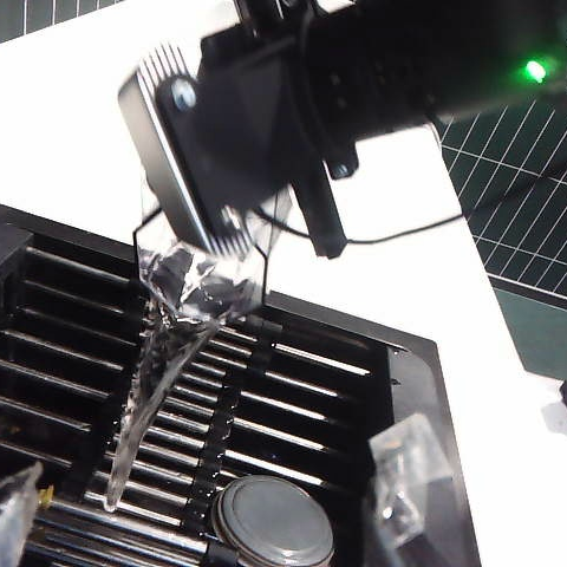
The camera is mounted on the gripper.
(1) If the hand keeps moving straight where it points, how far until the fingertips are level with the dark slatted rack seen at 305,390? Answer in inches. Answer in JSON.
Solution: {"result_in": 11}
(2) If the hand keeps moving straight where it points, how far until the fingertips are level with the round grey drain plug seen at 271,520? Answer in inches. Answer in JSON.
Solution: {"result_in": 6}
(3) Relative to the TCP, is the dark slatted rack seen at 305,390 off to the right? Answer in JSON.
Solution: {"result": true}
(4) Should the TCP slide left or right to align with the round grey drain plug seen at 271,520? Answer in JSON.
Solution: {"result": "right"}
